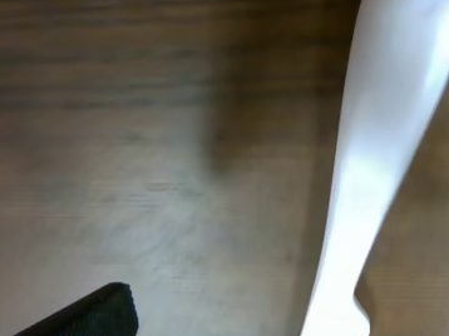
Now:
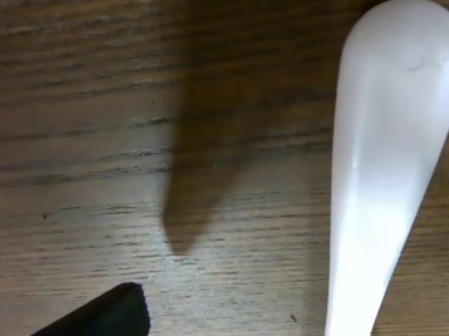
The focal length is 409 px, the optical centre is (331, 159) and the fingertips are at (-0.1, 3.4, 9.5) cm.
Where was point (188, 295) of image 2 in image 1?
[190, 229]
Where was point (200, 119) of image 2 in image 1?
[224, 55]
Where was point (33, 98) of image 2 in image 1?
[69, 21]
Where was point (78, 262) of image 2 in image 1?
[89, 192]
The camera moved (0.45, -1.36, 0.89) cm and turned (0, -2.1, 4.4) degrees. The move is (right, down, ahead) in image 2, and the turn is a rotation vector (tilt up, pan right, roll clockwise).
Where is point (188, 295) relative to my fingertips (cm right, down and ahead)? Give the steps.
Match in image 1: (190, 229)
Lens distortion: small
Corrected for the turn = (190, 229) rotated by (0, 2.1, -4.4) degrees = (212, 238)
Disparity in y = 238 - 295 = -57 px
Pixels from centre = 238 - 159 = 79 px
Depth = (focal length * move down - pixels from centre * move ahead) / disparity = (409 * (-1.36) - 79 * 0.89) / (-57) = (-556.24 - 70.31) / (-57) = -626.55 / (-57) = 11.0 cm
Right of the camera = (x - centre x) * depth / focal length = (188 - 331) * 11.0 / 409 = -3.8 cm
Down from the camera = (y - centre y) * depth / focal length = (295 - 159) * 11.0 / 409 = 3.7 cm
From the fingertips = (right, down, depth) - fingertips = (-3.8, 3.7, 11.0) - (-0.1, 3.4, 9.5) = (-3.7, 0.3, 1.5) cm
If I closed now, would that point be between the fingertips? maybe
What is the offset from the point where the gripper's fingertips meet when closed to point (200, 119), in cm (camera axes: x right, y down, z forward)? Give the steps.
Match in image 1: (224, 55)
Lens distortion: small
Corrected for the turn = (224, 55) rotated by (0, 2.1, -4.4) degrees = (232, 64)
Disparity in y = 64 - 119 = -55 px
Pixels from centre = 64 - 159 = -95 px
Depth = (focal length * move down - pixels from centre * move ahead) / disparity = (409 * (-1.36) - (-95) * 0.89) / (-55) = (-556.24 - (-84.55)) / (-55) = -471.69 / (-55) = 8.6 cm
Right of the camera = (x - centre x) * depth / focal length = (200 - 331) * 8.6 / 409 = -2.8 cm
Down from the camera = (y - centre y) * depth / focal length = (119 - 159) * 8.6 / 409 = -0.8 cm
From the fingertips = (right, down, depth) - fingertips = (-2.8, -0.8, 8.6) - (-0.1, 3.4, 9.5) = (-2.7, -4.2, -0.9) cm
If I closed now, would that point be between the fingertips? no
